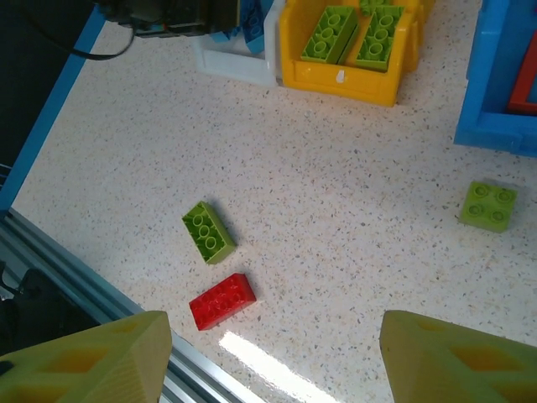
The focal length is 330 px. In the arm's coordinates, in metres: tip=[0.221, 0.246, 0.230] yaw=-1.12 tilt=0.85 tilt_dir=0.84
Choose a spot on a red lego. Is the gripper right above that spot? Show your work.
Red lego: pixel (221, 300)
Going straight down, the gripper lands at: (375, 315)
Offset right in the picture ≈ -0.144 m
Offset up in the picture ≈ 0.014 m
Picture right, in the arm's axes = (cos(yaw), sin(yaw)) = (cos(-1.12), sin(-1.12)) = (0.436, -0.900)
Picture up, in the arm's axes = (-sin(yaw), cos(yaw)) = (0.900, 0.436)
Move = offset right × picture right + offset up × picture up = -0.144 × (0.436, -0.900) + 0.014 × (0.900, 0.436) = (-0.050, 0.136) m
Goal = tip + move = (0.221, 0.246) + (-0.050, 0.136) = (0.171, 0.382) m
Length of the move = √((-0.050)² + 0.136²) = 0.145 m
Lined up (within 0.02 m)? 0.145 ≥ 0.02, so no
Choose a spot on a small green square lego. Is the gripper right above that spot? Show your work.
Small green square lego: pixel (487, 206)
Going straight down, the gripper lands at: (375, 315)
Offset right in the picture ≈ 0.095 m
Offset up in the picture ≈ 0.079 m
Picture right, in the arm's axes = (cos(yaw), sin(yaw)) = (cos(-1.12), sin(-1.12)) = (0.436, -0.900)
Picture up, in the arm's axes = (-sin(yaw), cos(yaw)) = (0.900, 0.436)
Move = offset right × picture right + offset up × picture up = 0.095 × (0.436, -0.900) + 0.079 × (0.900, 0.436) = (0.113, -0.051) m
Goal = tip + move = (0.221, 0.246) + (0.113, -0.051) = (0.334, 0.195) m
Length of the move = √(0.113² + (-0.051)²) = 0.124 m
Lined up (within 0.02 m)? 0.124 ≥ 0.02, so no
